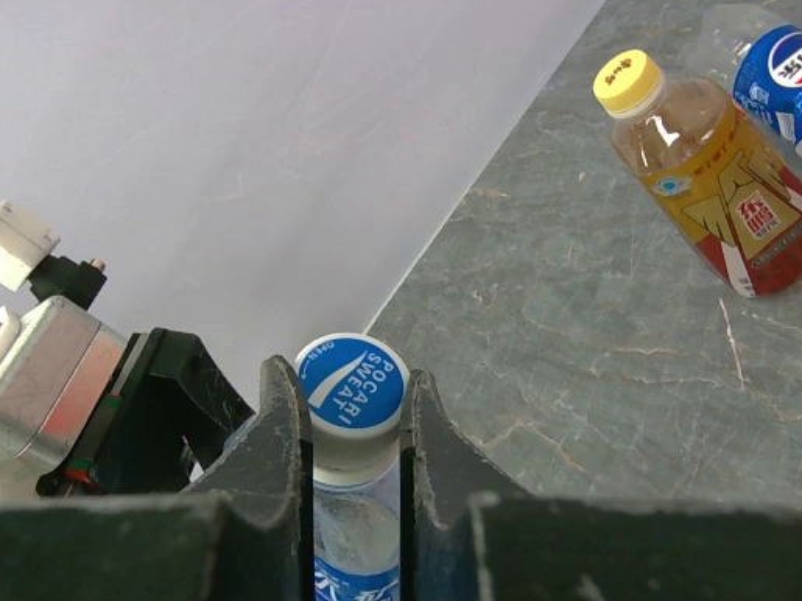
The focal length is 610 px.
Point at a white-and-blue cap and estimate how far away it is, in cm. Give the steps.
Pixel: (354, 379)
Edges: (344, 333), (371, 479)
Apparent size = √((371 − 344)² + (479 − 333)²) = 148 px
True size ≈ 3.5 cm
Distance = focal length × true size ÷ apparent size = 610 × 3.5 ÷ 148 = 14.4 cm
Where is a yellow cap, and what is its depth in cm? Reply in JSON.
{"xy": [628, 81], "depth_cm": 29.7}
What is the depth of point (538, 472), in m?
0.461
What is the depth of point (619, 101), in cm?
30.3
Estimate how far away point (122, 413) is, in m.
0.205
